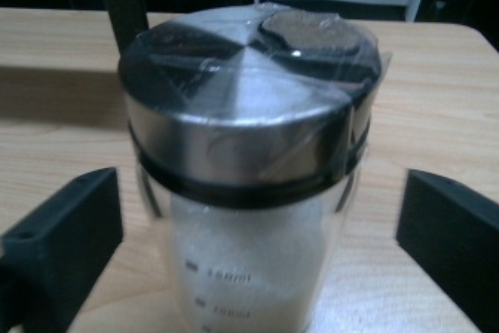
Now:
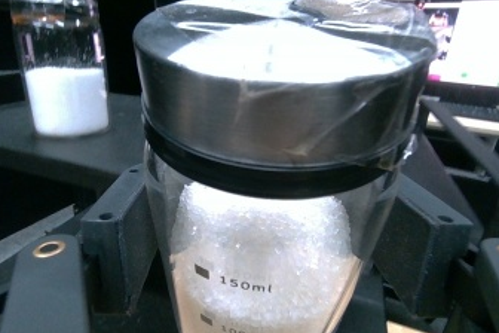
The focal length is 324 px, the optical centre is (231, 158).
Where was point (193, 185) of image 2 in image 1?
moved
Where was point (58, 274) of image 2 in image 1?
on the gripper
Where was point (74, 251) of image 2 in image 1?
on the gripper
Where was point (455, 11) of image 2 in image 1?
out of view
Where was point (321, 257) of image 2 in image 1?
moved
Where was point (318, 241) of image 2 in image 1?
moved
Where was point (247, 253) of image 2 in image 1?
moved
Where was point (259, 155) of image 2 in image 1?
moved
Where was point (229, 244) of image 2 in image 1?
moved
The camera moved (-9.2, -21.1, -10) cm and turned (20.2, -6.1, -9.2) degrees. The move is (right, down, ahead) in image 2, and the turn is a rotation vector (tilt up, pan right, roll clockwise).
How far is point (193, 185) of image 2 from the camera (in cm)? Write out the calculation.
In image 1: it moved, so can't triangulate
Depth ≈ 5.9 cm
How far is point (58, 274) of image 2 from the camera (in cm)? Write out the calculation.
In image 1: it moves with the camera, so can't triangulate
Depth ≈ 5.8 cm
